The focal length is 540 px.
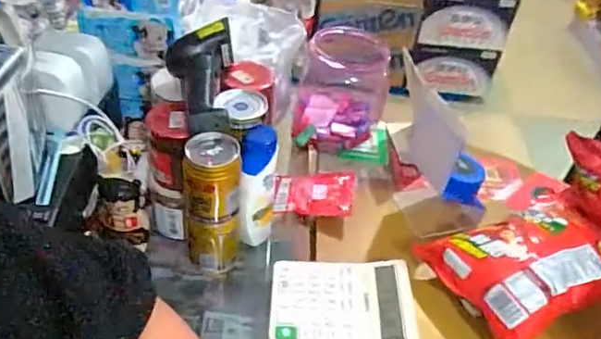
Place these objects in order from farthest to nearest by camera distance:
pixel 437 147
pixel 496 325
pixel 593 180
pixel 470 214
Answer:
pixel 437 147 > pixel 470 214 > pixel 593 180 > pixel 496 325

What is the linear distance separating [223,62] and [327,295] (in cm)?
31.2

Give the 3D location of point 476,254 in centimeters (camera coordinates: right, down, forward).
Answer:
(20.1, 9.8, 64.1)

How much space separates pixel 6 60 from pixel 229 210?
0.277 metres

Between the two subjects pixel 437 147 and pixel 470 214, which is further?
pixel 437 147

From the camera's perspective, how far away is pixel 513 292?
0.603 metres

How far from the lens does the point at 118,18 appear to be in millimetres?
739

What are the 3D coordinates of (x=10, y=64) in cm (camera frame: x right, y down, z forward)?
(-29.3, -10.6, 52.8)

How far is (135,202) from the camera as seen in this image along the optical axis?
64.2cm

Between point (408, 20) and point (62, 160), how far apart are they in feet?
6.595

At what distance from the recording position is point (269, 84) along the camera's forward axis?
698mm

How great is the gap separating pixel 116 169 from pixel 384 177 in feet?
1.321

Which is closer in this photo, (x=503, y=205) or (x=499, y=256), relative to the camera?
(x=499, y=256)

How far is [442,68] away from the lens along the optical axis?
2534 millimetres

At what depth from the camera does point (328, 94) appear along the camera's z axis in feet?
2.844

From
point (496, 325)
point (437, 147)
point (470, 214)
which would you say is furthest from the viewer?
point (437, 147)

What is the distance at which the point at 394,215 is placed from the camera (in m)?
0.765

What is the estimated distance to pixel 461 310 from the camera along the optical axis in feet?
2.154

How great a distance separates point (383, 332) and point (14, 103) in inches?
17.99

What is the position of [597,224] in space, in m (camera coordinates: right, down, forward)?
(0.355, 0.067, 0.683)

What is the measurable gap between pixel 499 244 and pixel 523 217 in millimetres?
72

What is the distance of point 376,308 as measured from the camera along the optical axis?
2.053 feet
